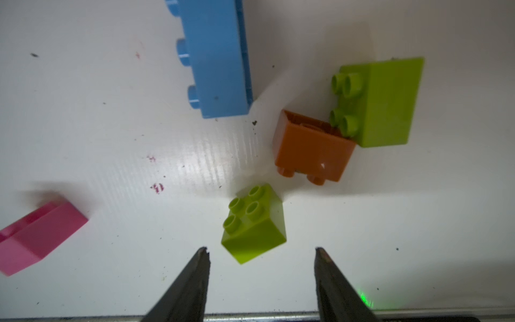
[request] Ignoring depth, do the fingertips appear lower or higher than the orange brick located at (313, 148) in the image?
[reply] Lower.
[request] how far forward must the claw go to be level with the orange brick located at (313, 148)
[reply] 1.2 cm.
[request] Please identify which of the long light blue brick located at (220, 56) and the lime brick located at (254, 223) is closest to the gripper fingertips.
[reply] The lime brick.
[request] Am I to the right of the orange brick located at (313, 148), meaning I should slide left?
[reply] Nope.
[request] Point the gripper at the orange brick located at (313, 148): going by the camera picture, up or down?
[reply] Up.
